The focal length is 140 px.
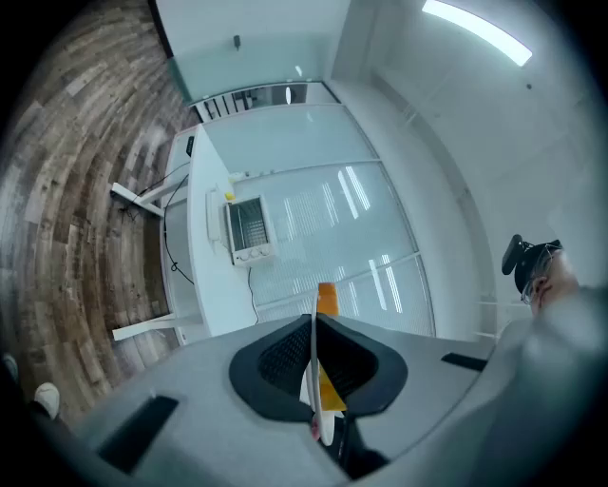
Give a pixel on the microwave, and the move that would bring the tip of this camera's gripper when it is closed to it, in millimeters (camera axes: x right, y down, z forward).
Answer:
[249, 230], offset (-456, -142, 943)

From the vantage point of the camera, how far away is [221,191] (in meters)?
0.837

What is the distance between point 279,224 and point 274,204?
0.183 metres

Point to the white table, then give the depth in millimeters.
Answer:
(205, 281), 484 millimeters

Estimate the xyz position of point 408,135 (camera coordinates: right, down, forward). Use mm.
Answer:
(1477, -1559, 1541)

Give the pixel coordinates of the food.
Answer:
[328, 299]

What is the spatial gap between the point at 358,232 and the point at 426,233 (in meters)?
0.829

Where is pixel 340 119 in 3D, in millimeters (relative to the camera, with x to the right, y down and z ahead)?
(414, -1554, 1461)

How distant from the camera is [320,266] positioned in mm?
1108

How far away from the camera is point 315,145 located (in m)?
1.321

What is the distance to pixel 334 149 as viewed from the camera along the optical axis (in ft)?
4.395

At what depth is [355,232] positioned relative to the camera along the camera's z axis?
1.194 m

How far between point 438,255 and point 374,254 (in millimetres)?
867

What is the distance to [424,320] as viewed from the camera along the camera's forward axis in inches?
43.83

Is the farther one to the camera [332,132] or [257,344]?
[332,132]

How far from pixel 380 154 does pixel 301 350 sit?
1870mm

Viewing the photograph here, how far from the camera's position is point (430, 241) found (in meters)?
1.272

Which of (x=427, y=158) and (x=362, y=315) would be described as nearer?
(x=362, y=315)

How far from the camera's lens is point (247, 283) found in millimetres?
951

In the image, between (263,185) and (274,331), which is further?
(263,185)

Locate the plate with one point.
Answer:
(313, 367)
